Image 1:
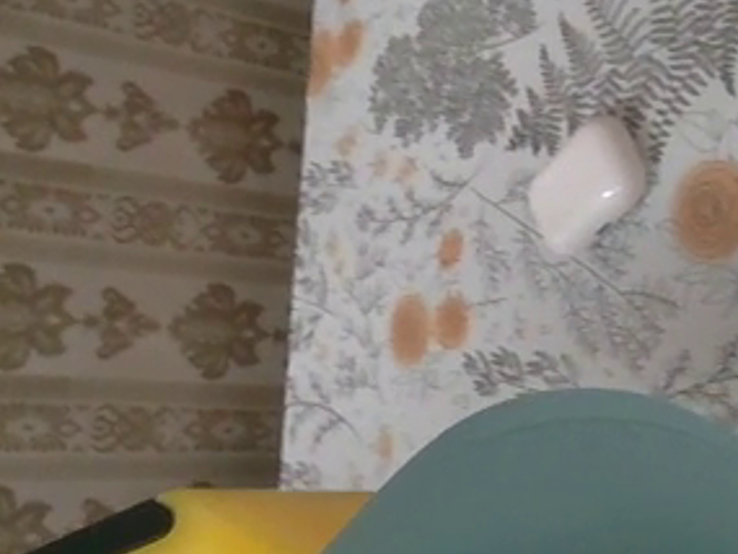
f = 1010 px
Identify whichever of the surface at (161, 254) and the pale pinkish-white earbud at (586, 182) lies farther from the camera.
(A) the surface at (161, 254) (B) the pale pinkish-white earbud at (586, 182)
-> A
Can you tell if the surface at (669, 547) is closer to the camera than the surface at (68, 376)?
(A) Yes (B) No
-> A
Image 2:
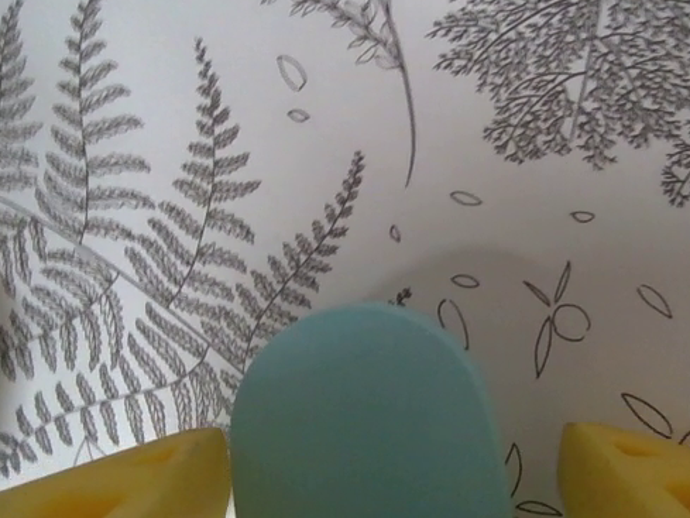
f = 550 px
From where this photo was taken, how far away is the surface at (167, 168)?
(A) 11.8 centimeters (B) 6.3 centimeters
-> A
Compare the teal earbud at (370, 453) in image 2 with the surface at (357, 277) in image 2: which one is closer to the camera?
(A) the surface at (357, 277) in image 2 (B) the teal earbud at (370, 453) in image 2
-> B
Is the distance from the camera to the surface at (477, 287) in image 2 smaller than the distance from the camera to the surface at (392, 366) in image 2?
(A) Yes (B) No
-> B
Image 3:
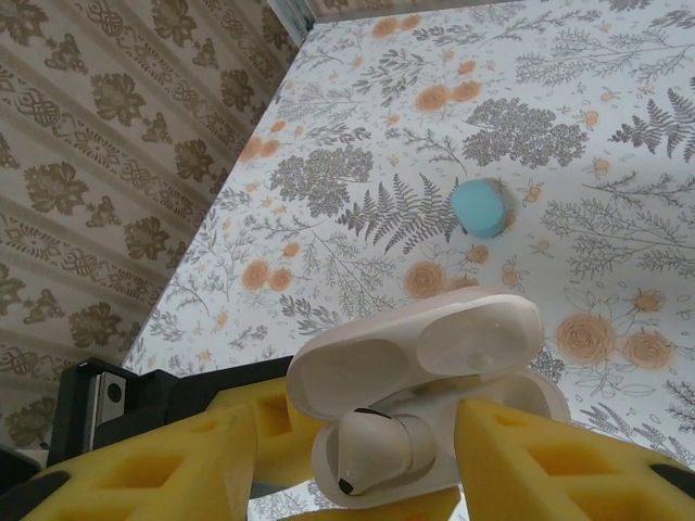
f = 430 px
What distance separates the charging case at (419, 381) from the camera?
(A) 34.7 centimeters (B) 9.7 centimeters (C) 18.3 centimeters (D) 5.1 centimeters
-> B
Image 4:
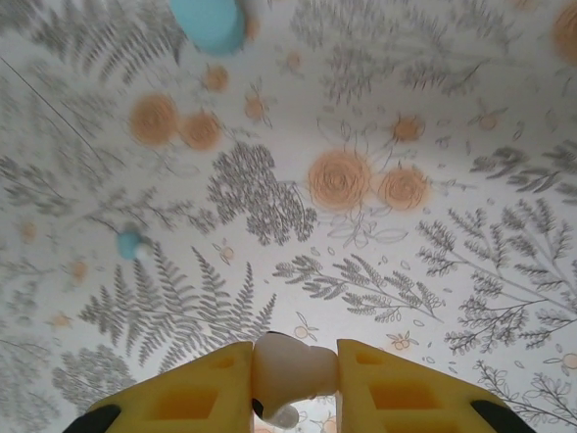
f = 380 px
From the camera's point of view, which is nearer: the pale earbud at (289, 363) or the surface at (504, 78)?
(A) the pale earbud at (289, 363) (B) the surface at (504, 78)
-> A
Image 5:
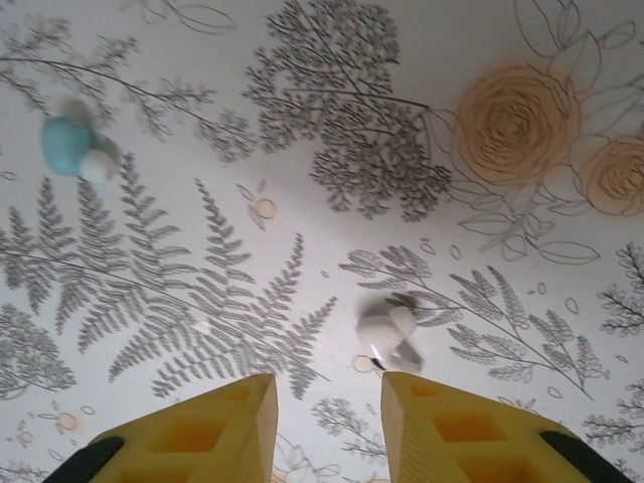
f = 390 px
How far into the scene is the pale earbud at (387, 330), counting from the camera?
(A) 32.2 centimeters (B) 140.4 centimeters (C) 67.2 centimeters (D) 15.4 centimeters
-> D
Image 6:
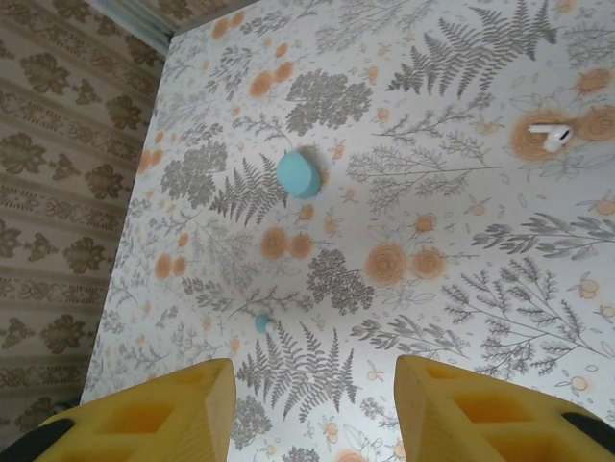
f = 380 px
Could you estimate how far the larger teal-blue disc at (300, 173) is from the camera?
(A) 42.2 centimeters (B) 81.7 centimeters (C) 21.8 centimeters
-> A
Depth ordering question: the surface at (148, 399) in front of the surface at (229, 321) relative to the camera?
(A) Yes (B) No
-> A
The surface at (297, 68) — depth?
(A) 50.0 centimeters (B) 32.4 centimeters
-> A
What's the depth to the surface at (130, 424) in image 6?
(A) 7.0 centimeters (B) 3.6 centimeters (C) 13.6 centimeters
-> A
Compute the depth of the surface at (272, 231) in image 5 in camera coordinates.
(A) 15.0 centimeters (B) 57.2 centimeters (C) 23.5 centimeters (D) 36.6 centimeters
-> A
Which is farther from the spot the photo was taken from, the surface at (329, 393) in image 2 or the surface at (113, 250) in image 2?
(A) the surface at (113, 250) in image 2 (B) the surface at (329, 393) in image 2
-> A
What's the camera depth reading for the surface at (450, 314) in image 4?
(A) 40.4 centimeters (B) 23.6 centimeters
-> B
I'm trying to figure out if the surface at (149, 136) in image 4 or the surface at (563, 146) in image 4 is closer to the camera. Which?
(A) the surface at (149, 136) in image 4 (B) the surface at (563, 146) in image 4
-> B
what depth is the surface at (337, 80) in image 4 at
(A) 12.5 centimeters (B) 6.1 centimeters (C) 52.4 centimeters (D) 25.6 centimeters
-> D
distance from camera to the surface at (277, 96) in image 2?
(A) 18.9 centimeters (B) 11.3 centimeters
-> B
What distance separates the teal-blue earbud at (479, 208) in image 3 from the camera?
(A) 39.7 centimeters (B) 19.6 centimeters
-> A
